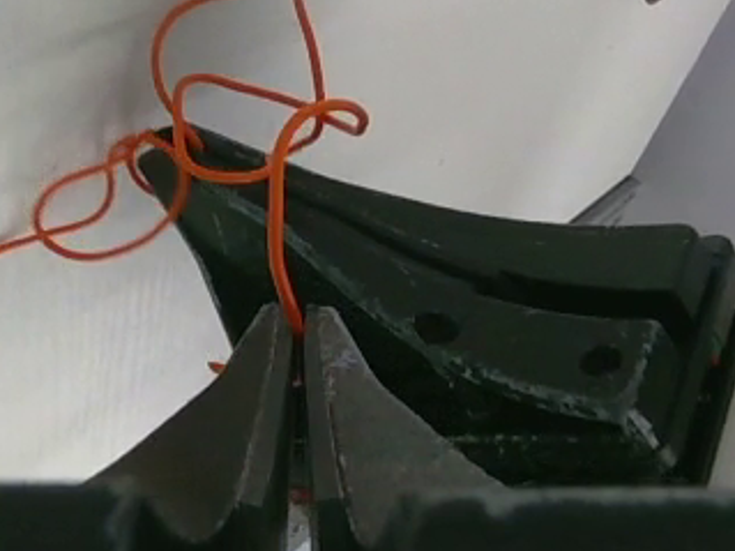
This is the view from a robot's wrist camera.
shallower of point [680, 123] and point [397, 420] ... point [397, 420]
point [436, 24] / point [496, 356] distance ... 159 mm
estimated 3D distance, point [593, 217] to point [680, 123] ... 112 mm
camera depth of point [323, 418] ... 96 mm
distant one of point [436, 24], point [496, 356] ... point [436, 24]
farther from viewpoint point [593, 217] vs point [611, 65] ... point [593, 217]
